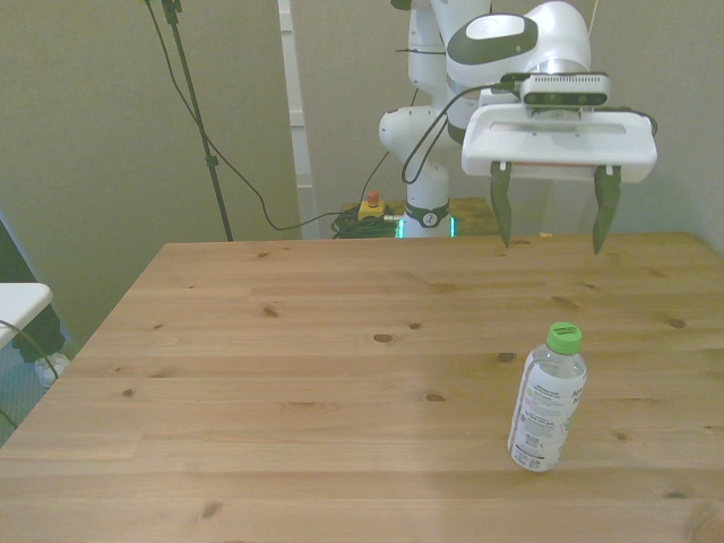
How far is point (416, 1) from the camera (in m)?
0.845
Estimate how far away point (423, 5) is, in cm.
85.5
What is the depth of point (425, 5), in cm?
85.4
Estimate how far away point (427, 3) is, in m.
0.850
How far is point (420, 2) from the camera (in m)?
0.848
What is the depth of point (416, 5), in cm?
85.6
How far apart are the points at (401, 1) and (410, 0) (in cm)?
1.8
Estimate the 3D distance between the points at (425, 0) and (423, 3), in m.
0.011
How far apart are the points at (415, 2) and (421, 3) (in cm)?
1.2
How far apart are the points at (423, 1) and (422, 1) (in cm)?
0.2
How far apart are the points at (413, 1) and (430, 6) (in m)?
0.037
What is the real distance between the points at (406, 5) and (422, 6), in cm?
3.2
